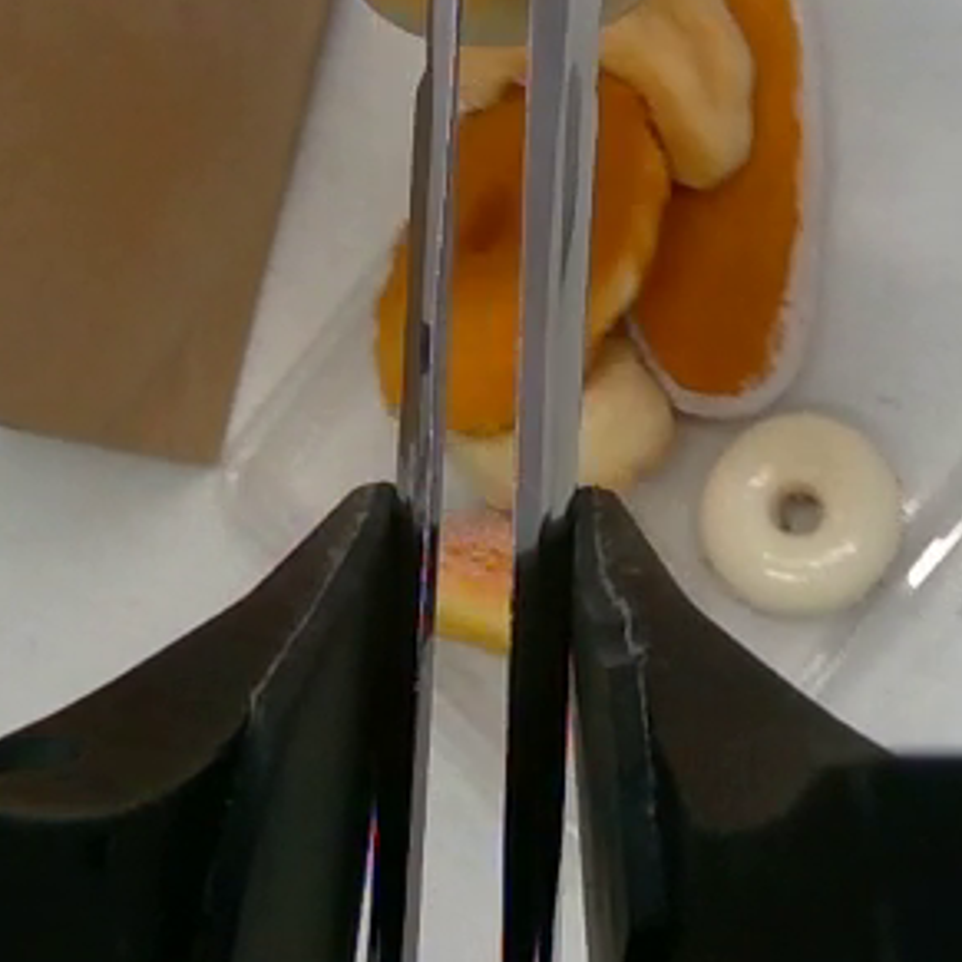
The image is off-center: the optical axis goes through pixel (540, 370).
Output the position of the white doughnut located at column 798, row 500 relative to the camera: x, y, z in mm, axes x right, y down, z forward.
(90, 46, 450)
